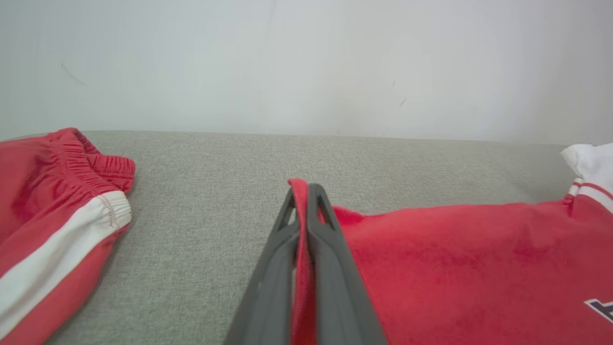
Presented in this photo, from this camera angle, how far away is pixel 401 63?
17.32 inches

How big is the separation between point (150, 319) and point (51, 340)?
44 millimetres

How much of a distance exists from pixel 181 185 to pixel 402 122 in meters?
0.438

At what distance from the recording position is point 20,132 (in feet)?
1.233

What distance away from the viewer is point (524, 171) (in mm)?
317

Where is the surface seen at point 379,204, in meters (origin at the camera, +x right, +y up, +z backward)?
(0.061, -0.027, -0.217)

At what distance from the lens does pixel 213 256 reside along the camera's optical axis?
6.13 inches

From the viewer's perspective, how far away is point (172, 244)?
159 mm

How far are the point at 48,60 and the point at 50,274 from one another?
1.288 feet

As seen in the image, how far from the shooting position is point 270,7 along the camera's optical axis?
0.356 m

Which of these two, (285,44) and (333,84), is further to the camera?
(333,84)

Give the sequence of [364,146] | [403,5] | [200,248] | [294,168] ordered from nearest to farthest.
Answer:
1. [200,248]
2. [294,168]
3. [364,146]
4. [403,5]

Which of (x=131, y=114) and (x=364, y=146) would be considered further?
(x=131, y=114)

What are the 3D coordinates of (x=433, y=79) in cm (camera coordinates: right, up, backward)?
(23.5, 17.2, -47.0)

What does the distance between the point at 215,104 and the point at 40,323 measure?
14.35 inches

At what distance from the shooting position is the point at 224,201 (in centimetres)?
19.4

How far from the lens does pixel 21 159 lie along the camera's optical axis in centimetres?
13.2

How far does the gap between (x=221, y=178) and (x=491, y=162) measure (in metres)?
0.331

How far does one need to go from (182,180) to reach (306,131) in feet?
0.982

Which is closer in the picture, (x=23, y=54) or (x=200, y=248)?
(x=200, y=248)

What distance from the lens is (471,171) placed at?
29.4cm

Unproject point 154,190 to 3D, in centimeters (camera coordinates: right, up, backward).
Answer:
(-11.9, -1.4, -19.5)

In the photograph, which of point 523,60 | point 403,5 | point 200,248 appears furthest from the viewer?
point 523,60
